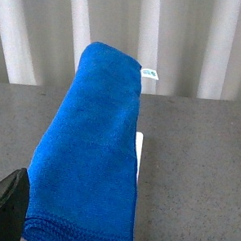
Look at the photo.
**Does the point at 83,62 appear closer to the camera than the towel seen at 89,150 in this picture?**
No

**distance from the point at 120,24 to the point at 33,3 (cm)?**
18.2

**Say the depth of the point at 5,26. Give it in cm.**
67.6

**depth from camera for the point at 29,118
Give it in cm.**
64.0

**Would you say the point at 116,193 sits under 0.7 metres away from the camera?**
Yes

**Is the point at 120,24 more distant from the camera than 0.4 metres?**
Yes

